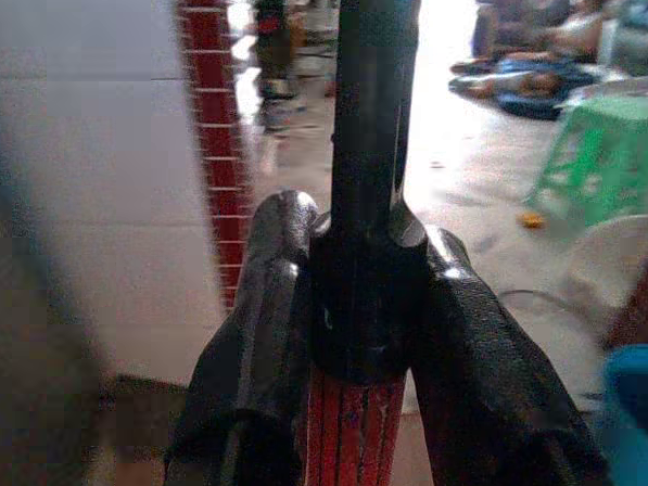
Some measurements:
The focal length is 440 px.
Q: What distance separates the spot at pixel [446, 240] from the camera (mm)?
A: approximately 89mm
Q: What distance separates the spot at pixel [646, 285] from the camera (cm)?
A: approximately 98.7cm
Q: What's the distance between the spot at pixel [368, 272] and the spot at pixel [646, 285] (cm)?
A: approximately 116.4cm
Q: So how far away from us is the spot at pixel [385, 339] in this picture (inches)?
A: approximately 3.1in
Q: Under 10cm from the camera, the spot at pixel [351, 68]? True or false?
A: true
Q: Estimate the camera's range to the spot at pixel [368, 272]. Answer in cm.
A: approximately 7.3cm
